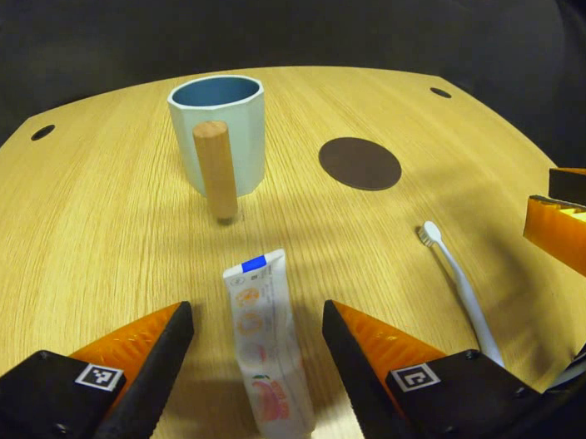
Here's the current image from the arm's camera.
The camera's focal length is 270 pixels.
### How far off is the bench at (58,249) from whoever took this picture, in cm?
16.3 centimeters

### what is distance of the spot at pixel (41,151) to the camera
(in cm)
25.3 centimeters

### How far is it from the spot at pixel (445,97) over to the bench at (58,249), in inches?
27.7 inches

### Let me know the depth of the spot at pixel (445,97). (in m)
0.459 meters

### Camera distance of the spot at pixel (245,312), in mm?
153 millimeters

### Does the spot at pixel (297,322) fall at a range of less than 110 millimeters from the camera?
no

